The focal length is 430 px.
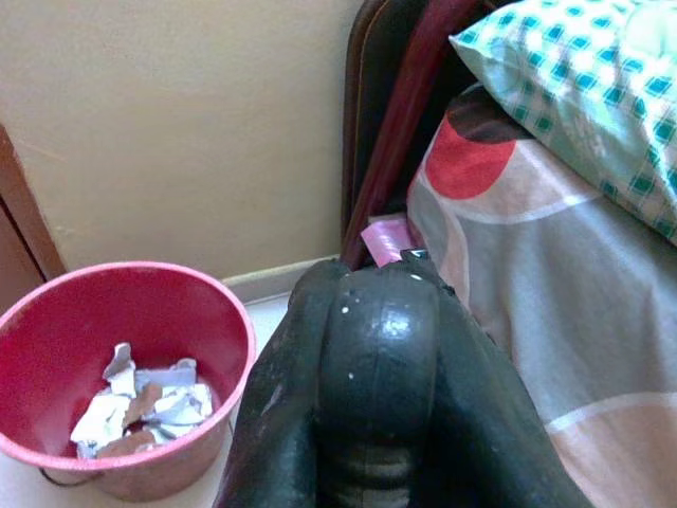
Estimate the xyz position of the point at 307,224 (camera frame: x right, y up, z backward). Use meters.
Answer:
(-0.063, 0.044, -0.807)

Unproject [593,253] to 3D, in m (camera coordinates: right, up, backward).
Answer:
(0.224, -0.005, -0.384)

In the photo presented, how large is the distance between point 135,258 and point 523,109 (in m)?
0.60

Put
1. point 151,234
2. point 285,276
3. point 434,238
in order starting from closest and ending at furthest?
point 434,238 → point 151,234 → point 285,276

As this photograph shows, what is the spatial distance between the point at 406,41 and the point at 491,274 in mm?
299

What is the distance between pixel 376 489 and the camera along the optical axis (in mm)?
61

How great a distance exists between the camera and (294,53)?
0.56m

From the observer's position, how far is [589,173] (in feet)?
1.29

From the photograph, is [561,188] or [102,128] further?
[102,128]

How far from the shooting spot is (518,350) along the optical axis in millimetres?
454

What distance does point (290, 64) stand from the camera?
565 mm

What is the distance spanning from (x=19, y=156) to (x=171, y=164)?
0.17 meters

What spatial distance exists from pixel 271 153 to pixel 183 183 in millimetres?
137

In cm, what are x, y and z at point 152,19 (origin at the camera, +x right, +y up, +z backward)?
(-20.5, 24.8, -46.9)

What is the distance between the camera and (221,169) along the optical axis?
643 millimetres

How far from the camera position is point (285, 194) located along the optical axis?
2.391 ft

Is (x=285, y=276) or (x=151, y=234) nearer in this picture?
(x=151, y=234)

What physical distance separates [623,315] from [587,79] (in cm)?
20.3

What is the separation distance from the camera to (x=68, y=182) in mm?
568

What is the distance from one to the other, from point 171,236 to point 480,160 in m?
0.49

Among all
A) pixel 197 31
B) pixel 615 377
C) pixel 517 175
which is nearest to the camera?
pixel 615 377

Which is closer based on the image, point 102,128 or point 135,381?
point 102,128

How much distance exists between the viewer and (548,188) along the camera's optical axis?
1.366ft
